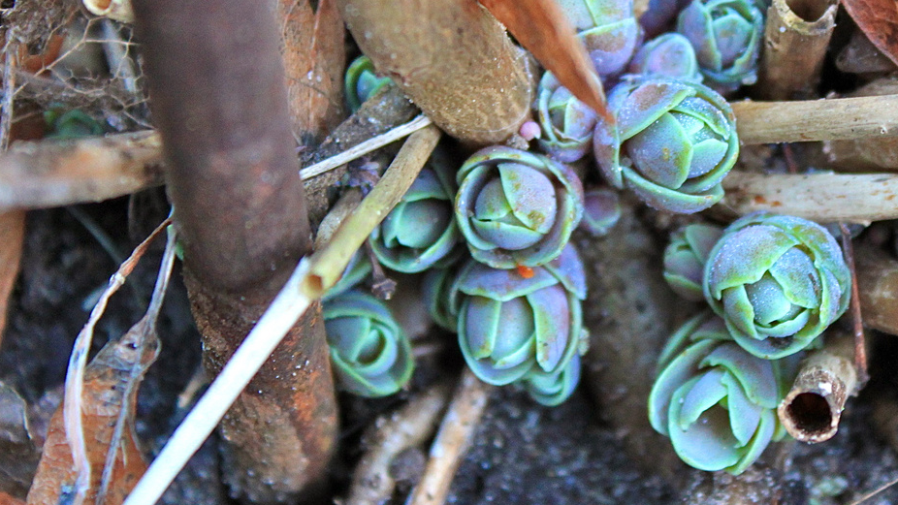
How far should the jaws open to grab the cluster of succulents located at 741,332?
0.02 meters

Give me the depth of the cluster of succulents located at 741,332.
0.16 meters

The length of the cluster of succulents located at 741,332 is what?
0.03 meters

